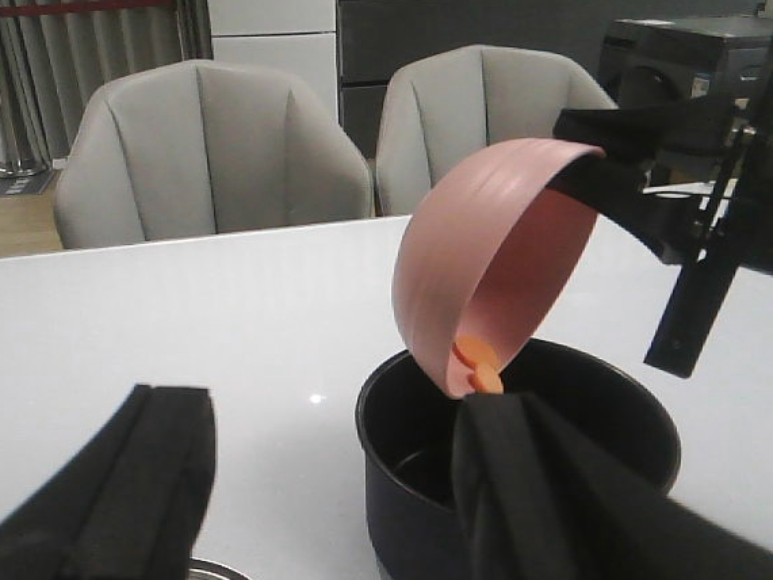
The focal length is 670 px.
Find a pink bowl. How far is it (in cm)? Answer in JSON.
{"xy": [492, 245], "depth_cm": 26.4}
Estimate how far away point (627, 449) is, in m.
0.384
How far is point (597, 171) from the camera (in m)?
0.298
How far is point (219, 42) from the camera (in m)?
2.730
